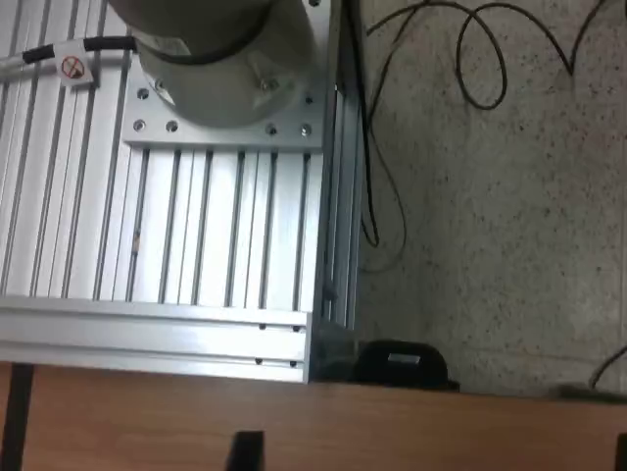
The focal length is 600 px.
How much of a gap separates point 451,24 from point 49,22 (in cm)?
102.1

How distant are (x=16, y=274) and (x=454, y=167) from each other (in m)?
0.990

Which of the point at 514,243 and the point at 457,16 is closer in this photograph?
the point at 514,243

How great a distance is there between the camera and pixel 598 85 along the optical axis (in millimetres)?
1330

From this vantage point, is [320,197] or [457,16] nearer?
[320,197]

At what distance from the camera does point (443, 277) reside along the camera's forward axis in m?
1.289

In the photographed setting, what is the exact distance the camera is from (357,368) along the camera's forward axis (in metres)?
0.875

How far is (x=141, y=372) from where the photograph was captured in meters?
0.581

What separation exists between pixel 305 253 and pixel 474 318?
83.2 centimetres

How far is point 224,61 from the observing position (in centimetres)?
44.4

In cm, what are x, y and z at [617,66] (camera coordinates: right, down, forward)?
(67.2, -37.7, 133.3)

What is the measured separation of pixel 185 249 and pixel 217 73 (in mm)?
165

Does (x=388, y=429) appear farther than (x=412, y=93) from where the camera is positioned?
No

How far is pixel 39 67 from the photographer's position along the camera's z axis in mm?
592

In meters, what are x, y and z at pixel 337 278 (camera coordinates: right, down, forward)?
(0.045, 0.074, 1.087)

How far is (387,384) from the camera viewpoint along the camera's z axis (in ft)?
2.835

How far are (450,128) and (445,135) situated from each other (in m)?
0.021

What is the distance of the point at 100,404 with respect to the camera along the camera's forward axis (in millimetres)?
580

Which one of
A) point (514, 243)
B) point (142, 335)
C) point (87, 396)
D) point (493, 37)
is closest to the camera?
point (142, 335)

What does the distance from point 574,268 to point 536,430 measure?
81.4 cm

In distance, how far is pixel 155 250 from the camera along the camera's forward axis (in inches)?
21.36

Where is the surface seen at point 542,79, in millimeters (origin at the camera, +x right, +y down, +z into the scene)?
(512, -351, 1348)

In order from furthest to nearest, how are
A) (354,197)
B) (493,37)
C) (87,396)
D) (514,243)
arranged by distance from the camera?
1. (493,37)
2. (514,243)
3. (354,197)
4. (87,396)
